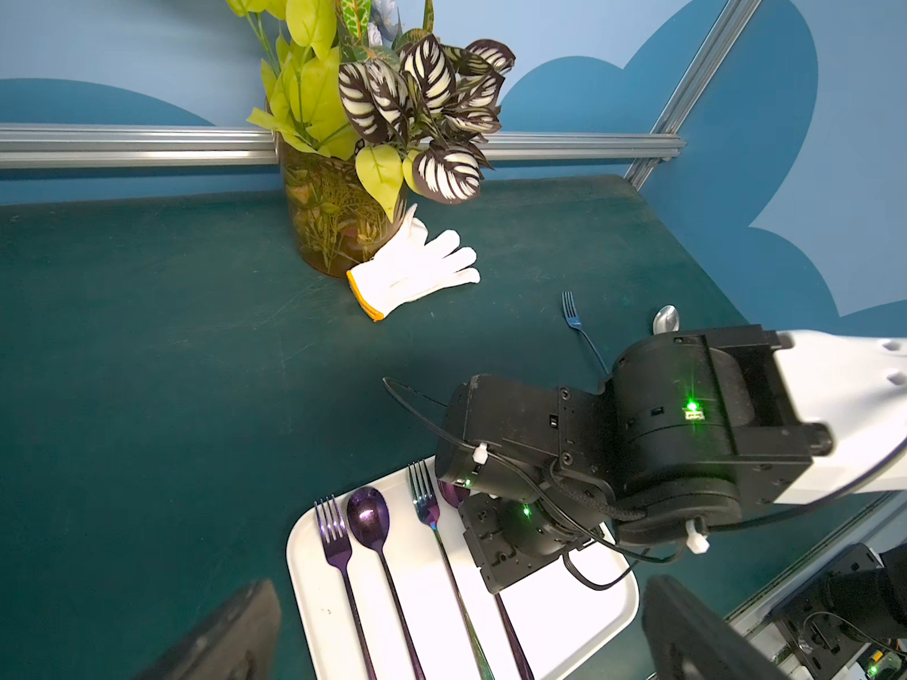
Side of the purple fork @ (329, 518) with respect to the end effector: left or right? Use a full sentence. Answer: Relative to the end effector, the purple fork @ (329, 518) falls on the left.
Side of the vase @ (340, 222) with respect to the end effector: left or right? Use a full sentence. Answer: Relative to the end effector, the vase @ (340, 222) falls on the left.
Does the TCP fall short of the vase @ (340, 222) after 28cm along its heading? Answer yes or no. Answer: Yes
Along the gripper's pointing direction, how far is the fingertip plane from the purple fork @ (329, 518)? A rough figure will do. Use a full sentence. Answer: To be level with the purple fork @ (329, 518), the gripper must still advance 0.20m.
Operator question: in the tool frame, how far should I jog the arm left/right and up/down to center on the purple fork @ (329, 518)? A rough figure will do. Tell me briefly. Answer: Shift 0.12m left and 0.19m down.
